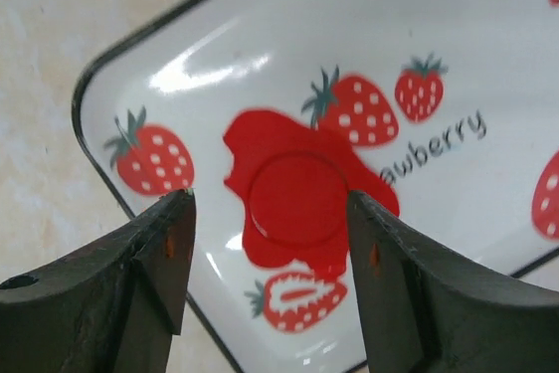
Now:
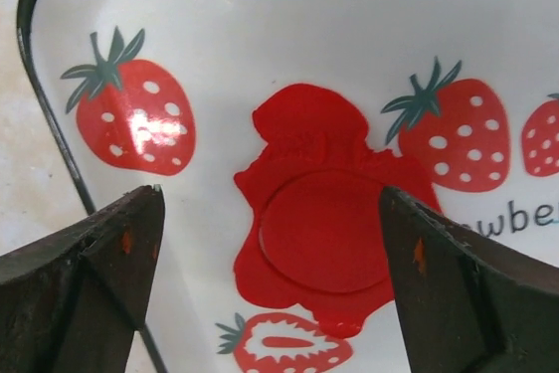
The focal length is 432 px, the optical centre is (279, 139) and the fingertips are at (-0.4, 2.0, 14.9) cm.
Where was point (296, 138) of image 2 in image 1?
[254, 145]
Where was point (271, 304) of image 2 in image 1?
[276, 266]
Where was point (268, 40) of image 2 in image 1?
[217, 90]
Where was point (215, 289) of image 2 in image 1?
[235, 266]
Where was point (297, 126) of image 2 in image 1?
[252, 137]
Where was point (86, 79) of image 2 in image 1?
[117, 146]
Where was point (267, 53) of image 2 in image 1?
[220, 97]
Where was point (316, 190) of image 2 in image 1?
[278, 174]
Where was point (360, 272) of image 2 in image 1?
[328, 223]
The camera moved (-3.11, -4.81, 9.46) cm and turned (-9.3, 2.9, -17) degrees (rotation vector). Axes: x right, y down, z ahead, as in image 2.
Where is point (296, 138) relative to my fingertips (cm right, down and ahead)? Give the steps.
Same point in image 1: (254, 145)
Lens distortion: small
Without the rotation = (254, 145) rotated by (9.3, -2.9, 17) degrees = (242, 64)
Parallax in y = 64 − 138 = -74 px
Pixels from centre = 64 − 139 = -75 px
Depth = (focal length × move down − pixels from centre × move ahead) ÷ parallax = (432 × (-4.81) − (-75) × 9.46) ÷ (-74) = (-2077.92 − (-709.5)) ÷ (-74) = -1368.42 ÷ (-74) = 18.5 cm
Right of the camera = (x − centre x) × depth ÷ focal length = (296 − 279) × 18.5 ÷ 432 = 0.7 cm
Down from the camera = (y − centre y) × depth ÷ focal length = (138 − 139) × 18.5 ÷ 432 = 0.0 cm
Offset = (right, down, depth) − fingertips = (0.7, 0.0, 18.5) − (-0.4, 2.0, 14.9) = (1.1, -2.0, 3.6) cm
Between the fingers? no
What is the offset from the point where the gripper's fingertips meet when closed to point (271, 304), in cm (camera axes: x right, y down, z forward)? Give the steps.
Same point in image 1: (276, 266)
Lens distortion: small
Without the rotation = (276, 266) rotated by (9.3, -2.9, 17) degrees = (229, 185)
Parallax in y = 185 − 304 = -119 px
Pixels from centre = 185 − 139 = 46 px
Depth = (focal length × move down − pixels from centre × move ahead) ÷ parallax = (432 × (-4.81) − 46 × 9.46) ÷ (-119) = (-2077.92 − 435.16) ÷ (-119) = -2513.08 ÷ (-119) = 21.1 cm
Right of the camera = (x − centre x) × depth ÷ focal length = (271 − 279) × 21.1 ÷ 432 = -0.4 cm
Down from the camera = (y − centre y) × depth ÷ focal length = (304 − 139) × 21.1 ÷ 432 = 8.1 cm
Offset = (right, down, depth) − fingertips = (-0.4, 8.1, 21.1) − (-0.4, 2.0, 14.9) = (0.0, 6.1, 6.2) cm
Between the fingers? no
